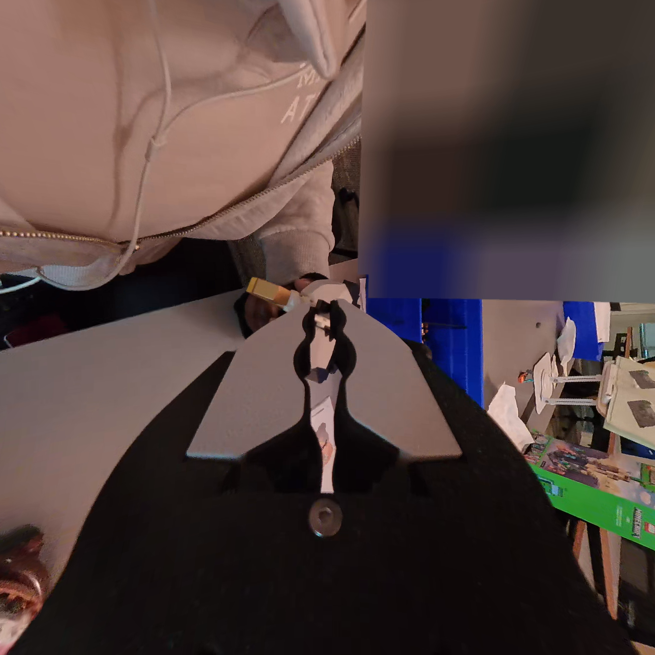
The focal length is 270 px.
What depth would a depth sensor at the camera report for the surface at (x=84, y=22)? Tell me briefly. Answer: The surface at (x=84, y=22) sits about 0.097 meters away.
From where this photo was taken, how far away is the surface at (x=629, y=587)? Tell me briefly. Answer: Roughly 2.059 meters from the viewpoint.
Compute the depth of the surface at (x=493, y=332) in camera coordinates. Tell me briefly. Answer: About 0.701 meters from the camera.
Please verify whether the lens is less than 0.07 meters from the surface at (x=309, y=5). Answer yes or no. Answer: No.
